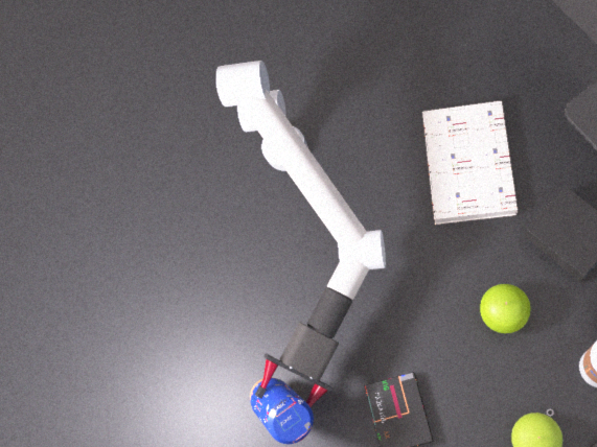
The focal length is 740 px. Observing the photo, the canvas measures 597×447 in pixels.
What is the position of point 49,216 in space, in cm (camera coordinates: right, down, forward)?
(-44.4, -1.2, 136.6)

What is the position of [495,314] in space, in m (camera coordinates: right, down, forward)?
(0.288, 0.134, 1.069)

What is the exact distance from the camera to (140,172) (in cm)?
135.1

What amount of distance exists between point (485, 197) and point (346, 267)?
0.886 feet

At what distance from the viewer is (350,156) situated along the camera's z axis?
1.269 metres

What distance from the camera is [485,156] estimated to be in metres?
1.185

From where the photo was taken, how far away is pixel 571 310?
110.6cm

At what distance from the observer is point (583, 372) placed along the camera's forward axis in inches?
41.26

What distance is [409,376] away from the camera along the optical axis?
43.80 inches

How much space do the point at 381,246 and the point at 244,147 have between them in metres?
0.377

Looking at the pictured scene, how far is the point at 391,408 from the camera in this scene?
1104mm

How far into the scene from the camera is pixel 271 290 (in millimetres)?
1227

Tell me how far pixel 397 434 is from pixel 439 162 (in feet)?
1.434

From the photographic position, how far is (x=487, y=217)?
118.0cm

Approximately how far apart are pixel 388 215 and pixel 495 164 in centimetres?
19.2

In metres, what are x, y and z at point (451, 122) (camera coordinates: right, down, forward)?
(0.253, -0.168, 1.216)
